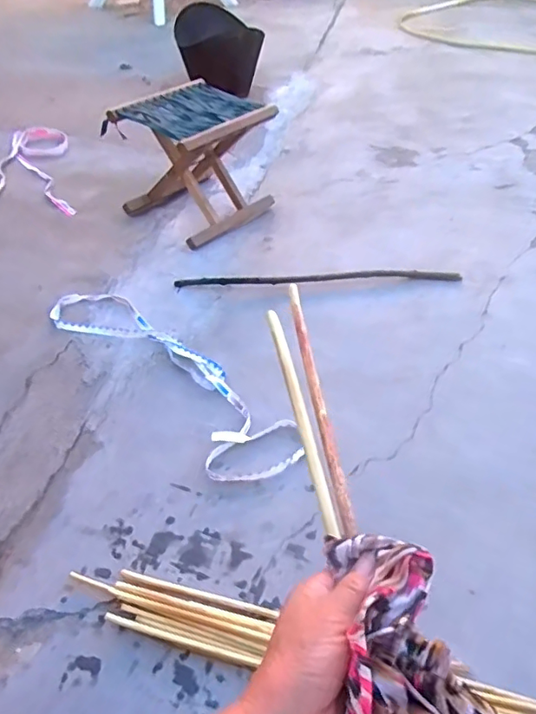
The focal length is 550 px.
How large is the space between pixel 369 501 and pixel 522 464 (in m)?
0.273

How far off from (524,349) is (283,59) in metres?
1.619

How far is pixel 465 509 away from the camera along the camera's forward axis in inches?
33.79

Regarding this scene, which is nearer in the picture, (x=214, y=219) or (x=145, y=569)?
(x=145, y=569)

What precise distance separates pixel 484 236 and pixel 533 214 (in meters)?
0.185

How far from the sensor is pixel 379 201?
1.485 meters

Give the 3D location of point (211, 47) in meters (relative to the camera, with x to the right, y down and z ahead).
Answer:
(-0.181, -0.986, 1.742)

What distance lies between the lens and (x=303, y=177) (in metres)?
1.579

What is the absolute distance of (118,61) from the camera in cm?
200.4

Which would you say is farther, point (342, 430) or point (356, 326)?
point (356, 326)

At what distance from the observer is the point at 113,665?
696 mm

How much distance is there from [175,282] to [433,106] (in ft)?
4.057

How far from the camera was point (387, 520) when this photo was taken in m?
0.838

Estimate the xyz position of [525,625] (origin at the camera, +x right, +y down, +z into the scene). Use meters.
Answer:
(0.343, 0.358, 0.730)

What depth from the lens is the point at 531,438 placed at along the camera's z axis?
37.37 inches

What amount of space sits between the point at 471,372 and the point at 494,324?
161 millimetres

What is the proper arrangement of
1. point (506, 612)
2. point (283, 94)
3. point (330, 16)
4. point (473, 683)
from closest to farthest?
1. point (473, 683)
2. point (506, 612)
3. point (283, 94)
4. point (330, 16)

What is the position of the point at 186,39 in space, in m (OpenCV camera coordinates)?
(-0.254, -0.995, 1.715)

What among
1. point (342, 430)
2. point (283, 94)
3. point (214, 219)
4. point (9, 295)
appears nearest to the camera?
point (342, 430)

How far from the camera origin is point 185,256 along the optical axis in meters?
1.304

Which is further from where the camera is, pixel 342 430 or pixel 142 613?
pixel 342 430

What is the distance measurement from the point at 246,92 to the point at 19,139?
2.464 ft

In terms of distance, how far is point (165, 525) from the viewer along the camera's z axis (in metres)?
0.833
